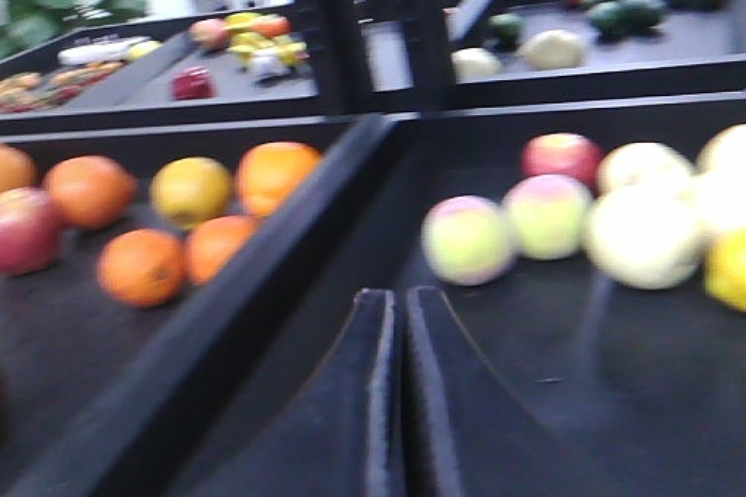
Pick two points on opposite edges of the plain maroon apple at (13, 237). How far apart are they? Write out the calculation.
Physical size ~ 9.3 cm
Opposite edges: (13, 190), (13, 274)
Size in the image = 274 - 190 = 84 px
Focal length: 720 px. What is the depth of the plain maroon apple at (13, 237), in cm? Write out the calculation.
Distance from the camera = focal length * physical size / size in the image = 720 * 9.3 / 84 = 79.7 cm
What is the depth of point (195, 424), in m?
0.479
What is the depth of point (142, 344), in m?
0.648
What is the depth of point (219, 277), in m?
0.593
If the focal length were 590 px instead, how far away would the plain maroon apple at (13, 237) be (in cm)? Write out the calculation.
Distance from the camera = focal length * physical size / size in the image = 590 * 9.3 / 84 = 65.3 cm
